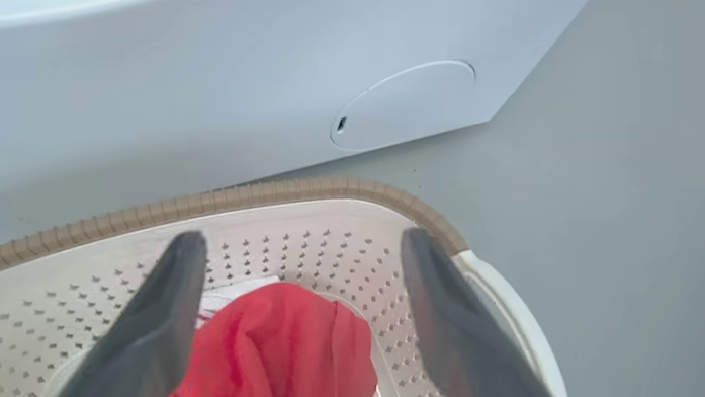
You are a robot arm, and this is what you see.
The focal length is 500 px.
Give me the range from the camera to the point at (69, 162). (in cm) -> 30.1
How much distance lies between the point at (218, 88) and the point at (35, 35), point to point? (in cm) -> 10.0
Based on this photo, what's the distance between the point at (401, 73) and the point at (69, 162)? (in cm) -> 22.0
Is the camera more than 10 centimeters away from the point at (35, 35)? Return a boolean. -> true
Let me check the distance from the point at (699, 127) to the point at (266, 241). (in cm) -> 47.3
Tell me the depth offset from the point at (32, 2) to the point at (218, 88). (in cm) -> 8.9
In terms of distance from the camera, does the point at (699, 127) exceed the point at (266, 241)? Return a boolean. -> true
